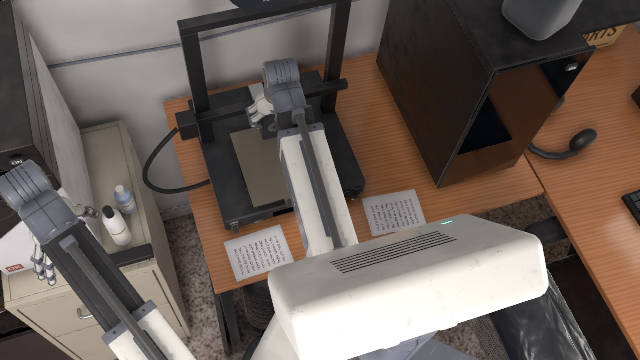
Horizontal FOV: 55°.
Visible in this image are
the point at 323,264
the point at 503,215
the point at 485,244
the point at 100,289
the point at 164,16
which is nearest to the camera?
the point at 485,244

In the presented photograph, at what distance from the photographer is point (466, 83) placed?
1330 millimetres

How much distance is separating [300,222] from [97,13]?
2.370 ft

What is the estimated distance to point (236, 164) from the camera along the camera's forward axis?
157.8 cm

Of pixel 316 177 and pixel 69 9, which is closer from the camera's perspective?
pixel 316 177

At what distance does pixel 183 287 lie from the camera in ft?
7.37

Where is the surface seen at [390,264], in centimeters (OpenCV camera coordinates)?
(5.9, 7.1, 51.0)

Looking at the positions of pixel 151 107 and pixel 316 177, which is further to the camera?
pixel 151 107

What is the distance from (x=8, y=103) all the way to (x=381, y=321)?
0.95 meters

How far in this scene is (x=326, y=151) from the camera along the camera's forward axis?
113.4 cm

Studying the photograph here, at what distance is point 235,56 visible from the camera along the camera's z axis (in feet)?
5.55

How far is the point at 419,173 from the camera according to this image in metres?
1.67

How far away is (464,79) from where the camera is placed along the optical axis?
4.375 feet

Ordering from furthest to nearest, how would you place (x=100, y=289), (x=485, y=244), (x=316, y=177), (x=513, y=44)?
(x=513, y=44) → (x=316, y=177) → (x=100, y=289) → (x=485, y=244)

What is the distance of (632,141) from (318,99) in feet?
3.02

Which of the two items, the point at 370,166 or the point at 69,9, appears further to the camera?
the point at 370,166

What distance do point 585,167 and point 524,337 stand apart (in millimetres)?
778

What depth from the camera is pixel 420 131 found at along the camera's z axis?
164.4 cm

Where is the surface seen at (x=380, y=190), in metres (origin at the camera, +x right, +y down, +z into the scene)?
(0.163, 0.028, 1.641)

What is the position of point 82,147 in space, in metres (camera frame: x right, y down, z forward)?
(-0.650, -0.089, 1.671)

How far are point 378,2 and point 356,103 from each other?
0.29 meters

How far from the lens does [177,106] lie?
5.657ft

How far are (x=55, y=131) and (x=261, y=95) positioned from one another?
460mm
